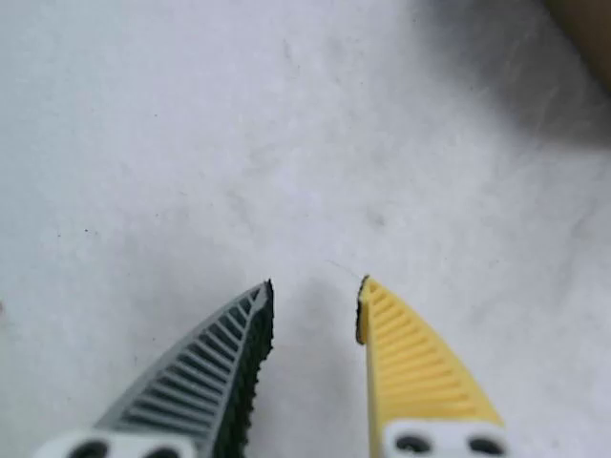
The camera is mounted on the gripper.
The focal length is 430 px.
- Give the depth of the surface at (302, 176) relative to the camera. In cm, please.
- approx. 20 cm
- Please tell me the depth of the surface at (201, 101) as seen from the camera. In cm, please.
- approx. 23 cm
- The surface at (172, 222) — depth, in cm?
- approx. 23 cm
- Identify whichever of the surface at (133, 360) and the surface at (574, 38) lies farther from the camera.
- the surface at (133, 360)
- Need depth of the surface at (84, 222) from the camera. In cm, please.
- approx. 25 cm
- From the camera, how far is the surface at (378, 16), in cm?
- approx. 20 cm
